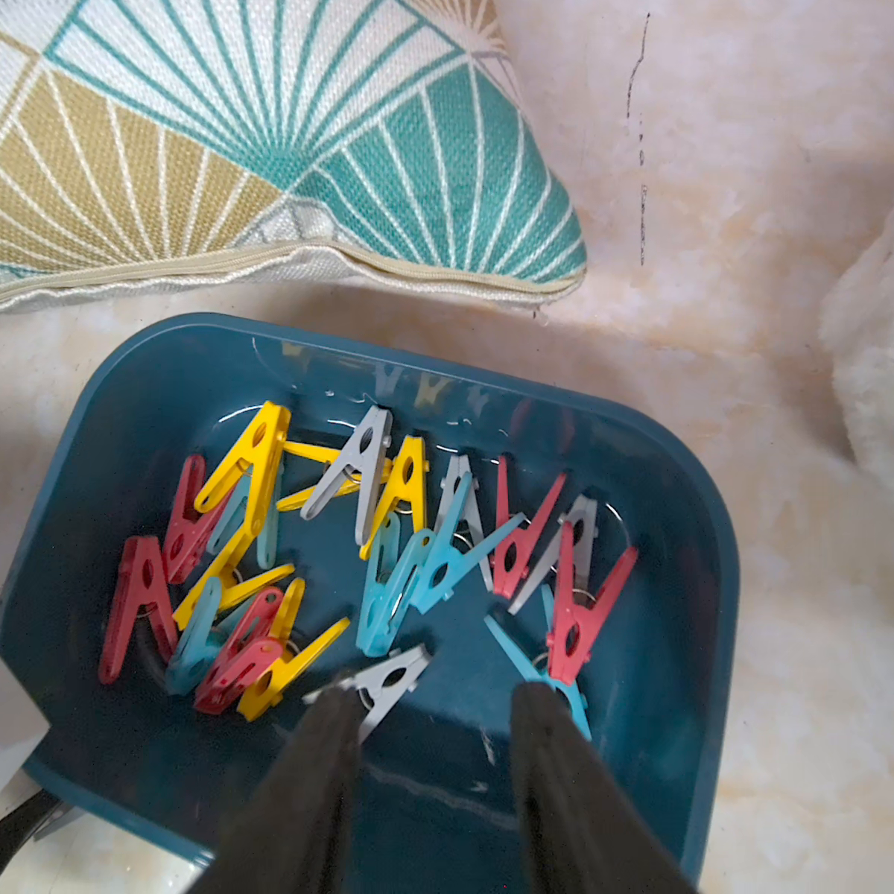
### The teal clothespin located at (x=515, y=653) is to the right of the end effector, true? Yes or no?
Yes.

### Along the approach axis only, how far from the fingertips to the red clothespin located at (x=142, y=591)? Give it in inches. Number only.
4.3

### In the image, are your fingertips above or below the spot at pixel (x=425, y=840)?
Above.

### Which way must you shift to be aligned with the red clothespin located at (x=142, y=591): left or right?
left

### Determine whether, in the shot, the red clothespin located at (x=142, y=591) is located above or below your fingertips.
Above.

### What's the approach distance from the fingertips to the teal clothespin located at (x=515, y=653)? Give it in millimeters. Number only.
89

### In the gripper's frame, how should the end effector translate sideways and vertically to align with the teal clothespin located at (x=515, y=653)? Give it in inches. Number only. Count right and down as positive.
1.4, 3.2

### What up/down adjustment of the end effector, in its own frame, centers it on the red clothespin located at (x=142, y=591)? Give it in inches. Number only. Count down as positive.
2.7

